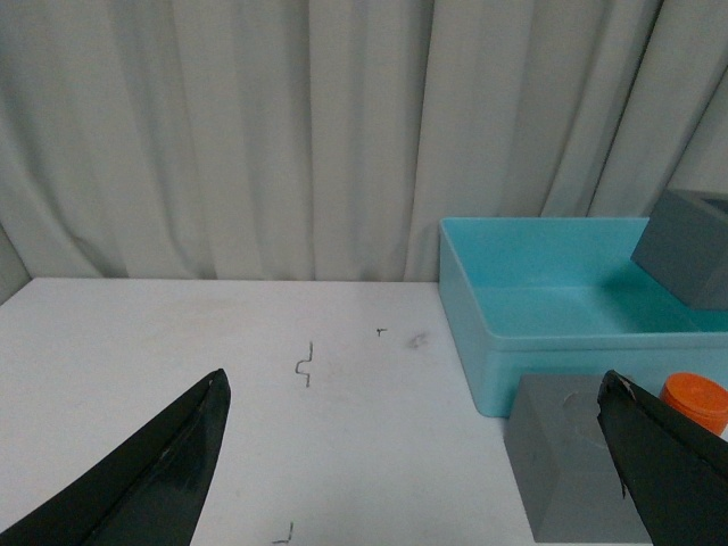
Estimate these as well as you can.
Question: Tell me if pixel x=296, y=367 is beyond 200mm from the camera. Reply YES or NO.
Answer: YES

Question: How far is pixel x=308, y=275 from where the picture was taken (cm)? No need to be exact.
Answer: 61cm

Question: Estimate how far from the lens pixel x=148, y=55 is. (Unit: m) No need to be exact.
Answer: 0.46m

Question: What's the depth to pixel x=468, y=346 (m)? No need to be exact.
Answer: 0.44m

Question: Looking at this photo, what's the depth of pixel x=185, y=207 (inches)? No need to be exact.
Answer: 22in

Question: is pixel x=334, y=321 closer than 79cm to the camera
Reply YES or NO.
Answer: YES

